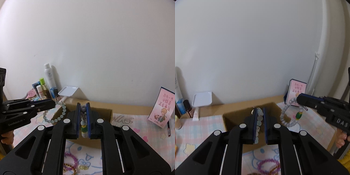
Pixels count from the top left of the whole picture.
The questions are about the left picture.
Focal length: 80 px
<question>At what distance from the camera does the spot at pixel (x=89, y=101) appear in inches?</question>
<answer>approx. 19.6 inches</answer>
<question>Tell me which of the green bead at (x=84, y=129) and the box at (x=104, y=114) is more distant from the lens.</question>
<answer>the box</answer>
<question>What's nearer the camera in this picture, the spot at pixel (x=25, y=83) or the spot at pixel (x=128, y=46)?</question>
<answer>the spot at pixel (x=128, y=46)</answer>
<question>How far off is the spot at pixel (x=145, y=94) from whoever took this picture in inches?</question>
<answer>approx. 14.1 inches</answer>
